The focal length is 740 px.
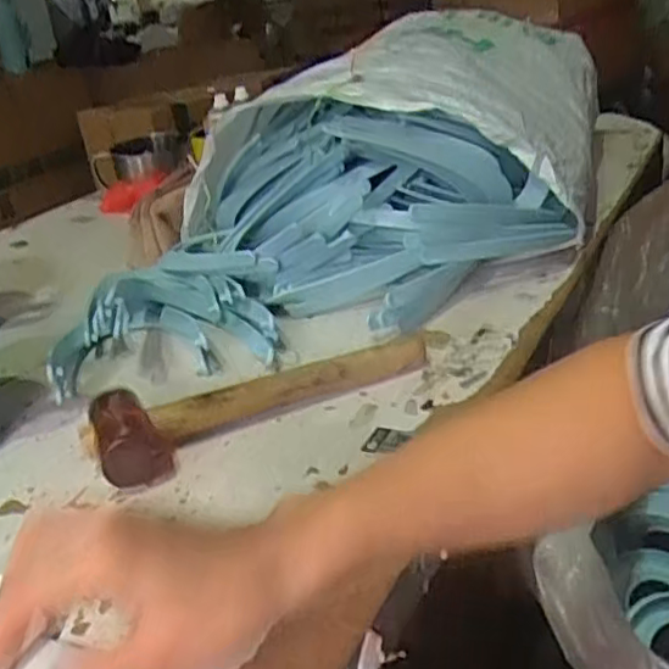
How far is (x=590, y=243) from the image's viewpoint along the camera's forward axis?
890mm

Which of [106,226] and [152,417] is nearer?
[152,417]

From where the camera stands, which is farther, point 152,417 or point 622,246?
point 622,246

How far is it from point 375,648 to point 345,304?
0.435 m

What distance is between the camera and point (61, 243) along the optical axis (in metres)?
1.159

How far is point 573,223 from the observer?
777mm

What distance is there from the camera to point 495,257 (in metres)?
0.772

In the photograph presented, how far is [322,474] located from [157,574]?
0.762ft

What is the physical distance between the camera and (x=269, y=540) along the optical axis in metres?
0.328

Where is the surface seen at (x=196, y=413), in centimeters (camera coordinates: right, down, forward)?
(-10.6, 6.1, 56.8)

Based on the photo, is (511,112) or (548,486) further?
(511,112)

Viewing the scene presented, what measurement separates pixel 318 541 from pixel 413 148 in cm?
56.6

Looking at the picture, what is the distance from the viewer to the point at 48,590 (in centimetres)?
30.0

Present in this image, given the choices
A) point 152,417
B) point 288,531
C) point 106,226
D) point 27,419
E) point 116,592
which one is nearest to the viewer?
point 116,592

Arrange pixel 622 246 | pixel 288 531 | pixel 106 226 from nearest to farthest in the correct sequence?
pixel 288 531 → pixel 622 246 → pixel 106 226

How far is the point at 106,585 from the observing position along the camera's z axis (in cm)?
29.6

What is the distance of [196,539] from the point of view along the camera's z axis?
0.320m

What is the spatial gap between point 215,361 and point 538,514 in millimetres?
403

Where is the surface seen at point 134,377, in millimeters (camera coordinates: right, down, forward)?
(-188, 40, 694)

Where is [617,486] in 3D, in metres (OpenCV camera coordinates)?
(0.144, 0.078, 0.379)

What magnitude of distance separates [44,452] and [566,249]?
0.552 m

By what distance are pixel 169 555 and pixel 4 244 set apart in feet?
3.384

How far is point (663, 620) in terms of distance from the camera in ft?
2.715
